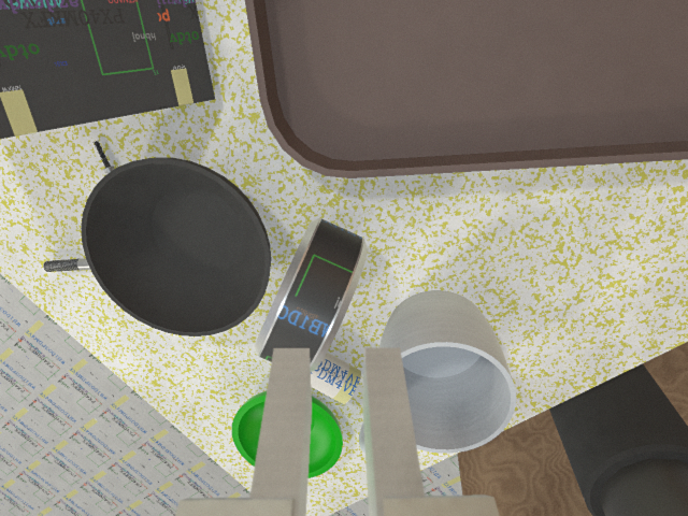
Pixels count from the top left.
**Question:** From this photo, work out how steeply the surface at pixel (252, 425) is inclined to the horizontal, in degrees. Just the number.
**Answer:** 38

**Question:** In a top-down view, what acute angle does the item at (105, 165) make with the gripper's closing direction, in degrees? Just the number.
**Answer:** 73

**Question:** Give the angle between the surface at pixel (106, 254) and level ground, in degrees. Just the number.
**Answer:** 68

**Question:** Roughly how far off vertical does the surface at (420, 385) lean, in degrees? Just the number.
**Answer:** 8

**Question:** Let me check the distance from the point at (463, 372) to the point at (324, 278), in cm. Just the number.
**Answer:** 14.7

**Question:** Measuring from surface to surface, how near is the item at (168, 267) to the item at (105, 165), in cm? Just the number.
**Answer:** 1.9

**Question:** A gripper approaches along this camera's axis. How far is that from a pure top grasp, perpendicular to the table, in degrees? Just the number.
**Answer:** 26

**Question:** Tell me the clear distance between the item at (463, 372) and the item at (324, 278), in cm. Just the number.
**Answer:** 3.4

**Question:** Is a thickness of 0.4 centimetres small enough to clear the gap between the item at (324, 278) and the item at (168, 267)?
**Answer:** yes

